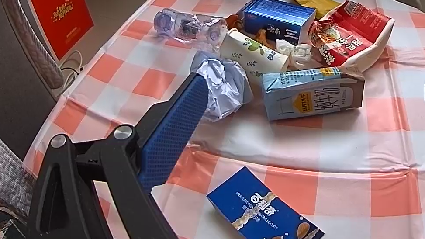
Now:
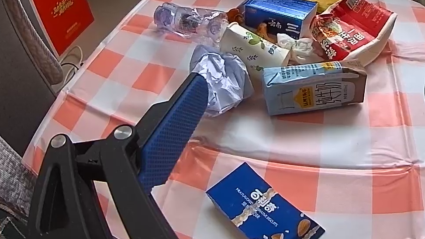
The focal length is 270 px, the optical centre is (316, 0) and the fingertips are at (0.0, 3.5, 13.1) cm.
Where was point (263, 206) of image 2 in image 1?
[262, 209]
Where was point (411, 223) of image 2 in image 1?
[410, 225]
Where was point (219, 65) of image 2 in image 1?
[219, 71]
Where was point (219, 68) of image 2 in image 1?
[219, 74]
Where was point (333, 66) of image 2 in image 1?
[331, 71]
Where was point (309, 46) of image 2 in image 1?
[308, 52]
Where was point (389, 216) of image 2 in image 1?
[388, 219]
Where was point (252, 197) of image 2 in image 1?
[252, 201]
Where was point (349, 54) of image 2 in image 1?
[347, 60]
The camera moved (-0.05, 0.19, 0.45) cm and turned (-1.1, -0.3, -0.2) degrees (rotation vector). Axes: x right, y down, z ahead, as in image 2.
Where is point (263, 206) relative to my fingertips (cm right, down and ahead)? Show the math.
Match in image 1: (262, 209)
Lens distortion: too large to triangulate
Depth by eye ≈ 18.9 cm
Right of the camera ≈ -4.9 cm
Down from the camera ≈ 18.7 cm
Offset = (right, down, depth) - fingertips = (-4.9, 18.7, 18.9) - (0.0, 3.5, 13.1) = (-4.9, 15.2, 5.8) cm
Would the fingertips close on that exact spot? no
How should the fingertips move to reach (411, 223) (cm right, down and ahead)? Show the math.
Match in image 1: (410, 225)
Lens distortion: too large to triangulate
Depth by eye ≈ 18.4 cm
Right of the camera ≈ 9.3 cm
Down from the camera ≈ 21.8 cm
Offset = (right, down, depth) - fingertips = (9.3, 21.8, 18.4) - (0.0, 3.5, 13.1) = (9.3, 18.3, 5.3) cm
Would the fingertips close on that exact spot? no
